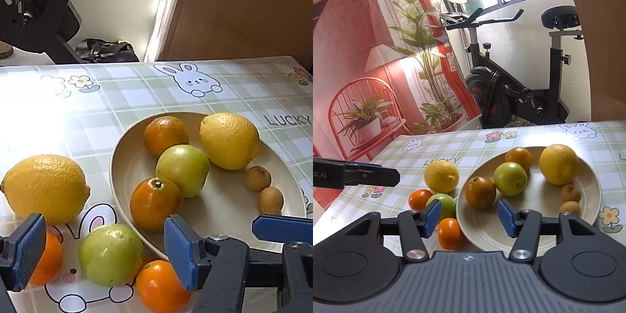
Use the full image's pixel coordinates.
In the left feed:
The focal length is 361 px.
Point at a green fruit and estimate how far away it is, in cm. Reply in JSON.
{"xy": [111, 254], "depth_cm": 21.9}
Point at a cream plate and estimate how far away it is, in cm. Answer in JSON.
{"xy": [290, 204], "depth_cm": 30.5}
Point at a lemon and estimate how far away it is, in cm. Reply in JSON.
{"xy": [229, 140], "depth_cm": 31.2}
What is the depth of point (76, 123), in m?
0.359
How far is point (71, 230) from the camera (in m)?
0.268
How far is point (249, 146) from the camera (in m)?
0.311
